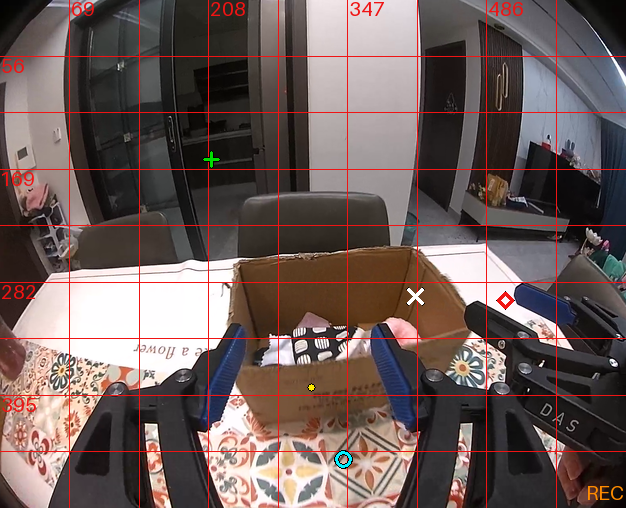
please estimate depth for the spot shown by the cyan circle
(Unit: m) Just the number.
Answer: 0.214
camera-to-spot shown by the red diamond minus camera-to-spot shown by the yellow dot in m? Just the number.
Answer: 0.226
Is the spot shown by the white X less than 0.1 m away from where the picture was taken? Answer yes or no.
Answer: No
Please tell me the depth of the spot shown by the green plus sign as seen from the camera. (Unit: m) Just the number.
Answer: 2.922
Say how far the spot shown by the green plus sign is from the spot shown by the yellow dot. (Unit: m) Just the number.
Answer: 3.349
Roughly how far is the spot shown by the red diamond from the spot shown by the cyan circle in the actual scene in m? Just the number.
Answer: 0.468
